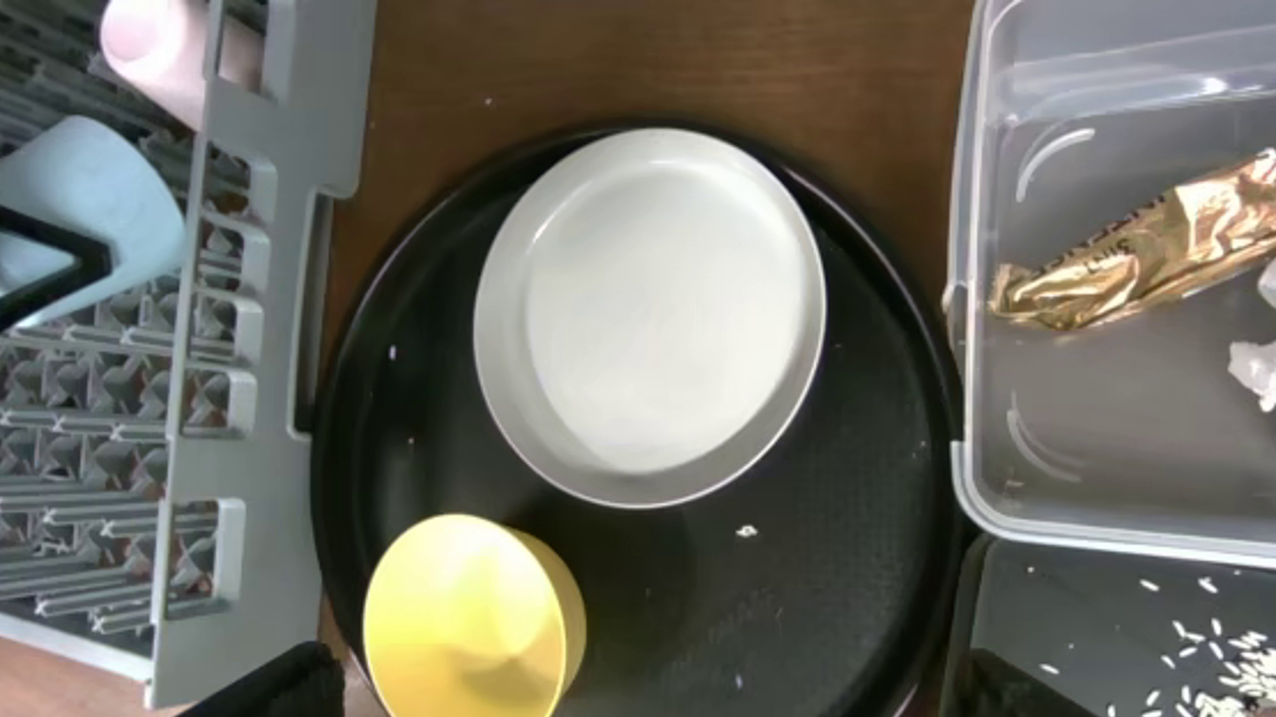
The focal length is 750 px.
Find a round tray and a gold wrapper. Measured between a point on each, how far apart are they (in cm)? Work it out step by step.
Round tray: pixel (766, 589), depth ≈ 35.6 cm
Gold wrapper: pixel (1240, 214), depth ≈ 27.2 cm
Gap across the image ≈ 22.5 cm
Depth gap = 35.6 − 27.2 = 8.4 cm
Straight-line distance = √(gap across the image² + depth gap²) = √(22.5² + 8.4²) = 24.0 cm
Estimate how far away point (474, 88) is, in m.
0.442
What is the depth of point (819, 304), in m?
0.333
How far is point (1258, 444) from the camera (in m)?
0.282
